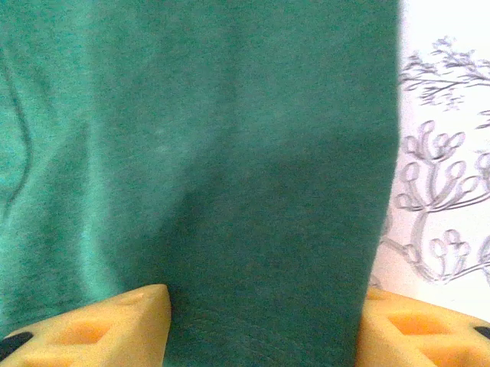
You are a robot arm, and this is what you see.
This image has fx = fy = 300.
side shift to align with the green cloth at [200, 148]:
Left 15 millimetres
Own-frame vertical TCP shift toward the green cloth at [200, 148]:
Up
